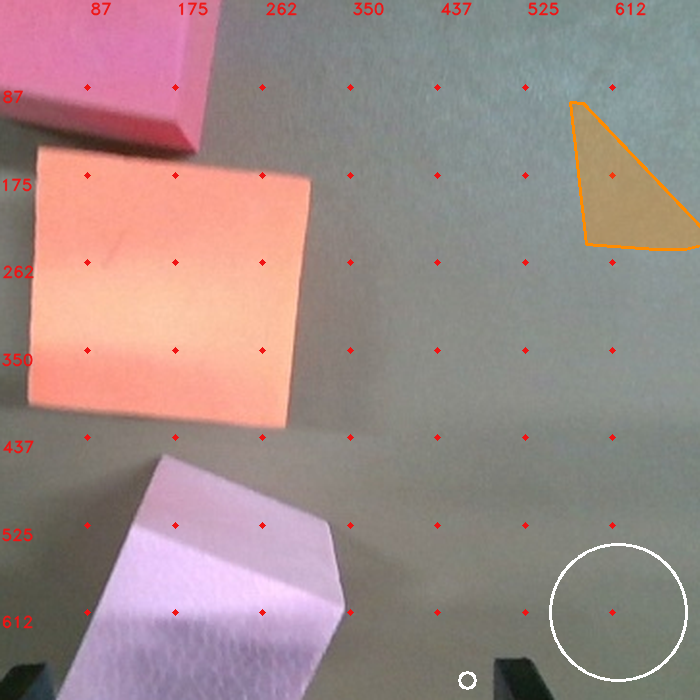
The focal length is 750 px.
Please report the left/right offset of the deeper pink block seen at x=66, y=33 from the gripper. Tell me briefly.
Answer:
Probably 45 mm left.
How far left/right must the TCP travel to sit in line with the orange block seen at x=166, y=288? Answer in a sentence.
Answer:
I'd say 26 mm left.
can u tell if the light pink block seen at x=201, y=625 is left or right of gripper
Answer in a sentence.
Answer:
It's left for the light pink block seen at x=201, y=625.
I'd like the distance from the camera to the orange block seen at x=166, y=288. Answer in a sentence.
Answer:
I'd say 175 mm.
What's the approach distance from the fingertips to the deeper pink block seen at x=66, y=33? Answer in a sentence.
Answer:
It's 13 mm.
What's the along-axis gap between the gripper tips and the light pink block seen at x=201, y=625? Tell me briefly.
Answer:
Around 25 mm to go.
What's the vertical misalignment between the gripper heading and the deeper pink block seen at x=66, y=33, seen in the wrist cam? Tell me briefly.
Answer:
Target offset 139 mm up.
